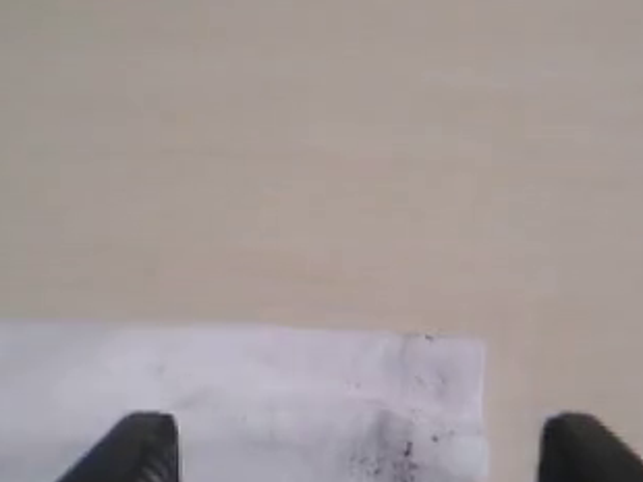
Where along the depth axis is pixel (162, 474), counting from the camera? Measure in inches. Approx. 4.3 in
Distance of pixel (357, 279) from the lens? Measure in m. Approx. 0.274 m
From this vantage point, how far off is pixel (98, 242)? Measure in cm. Approx. 28.6 cm
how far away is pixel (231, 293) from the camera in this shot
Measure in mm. Approx. 274 mm
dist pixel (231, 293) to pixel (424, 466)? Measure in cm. Approx. 6.9 cm
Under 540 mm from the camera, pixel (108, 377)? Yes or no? Yes
